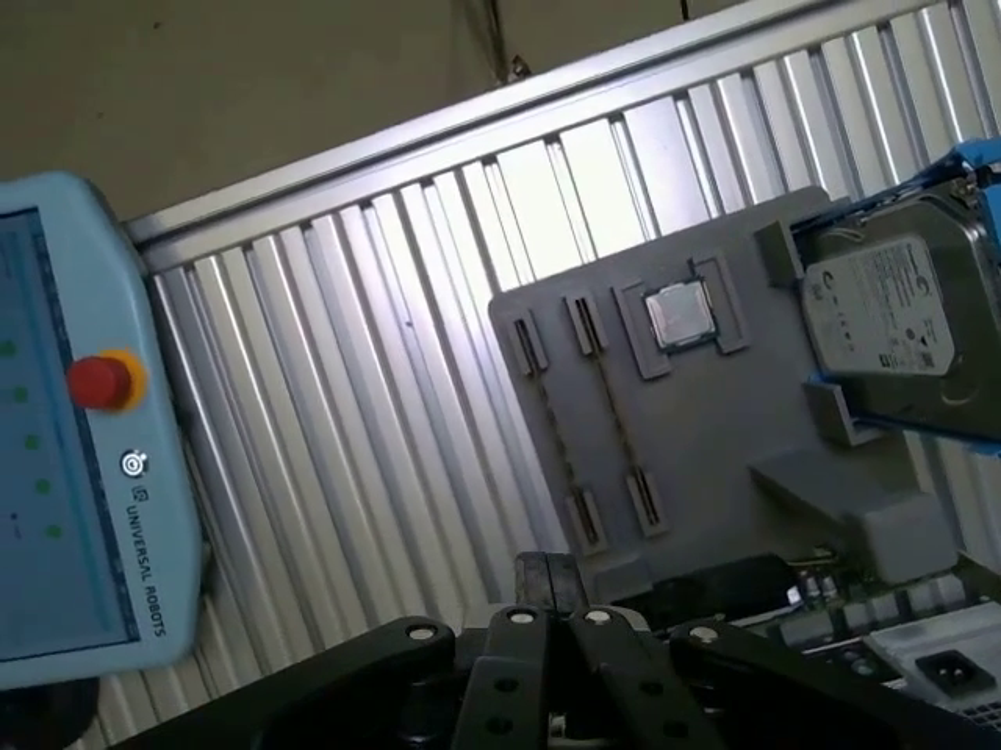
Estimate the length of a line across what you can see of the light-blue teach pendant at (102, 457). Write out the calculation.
True size ≈ 28.4 cm
Endpoints: (102, 199), (102, 675)
Size in pixels = 675 − 199 = 476 px
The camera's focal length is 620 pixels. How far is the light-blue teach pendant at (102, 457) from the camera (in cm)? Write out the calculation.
Distance from the camera = focal length × true size / size in pixels = 620 × 28.4 / 476 = 37.0 cm
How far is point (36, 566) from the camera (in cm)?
37.2
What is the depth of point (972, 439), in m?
0.247
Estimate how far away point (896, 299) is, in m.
0.261
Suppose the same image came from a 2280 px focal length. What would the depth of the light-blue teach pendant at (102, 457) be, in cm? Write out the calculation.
Distance from the camera = focal length × true size / size in pixels = 2280 × 28.4 / 476 = 136.0 cm
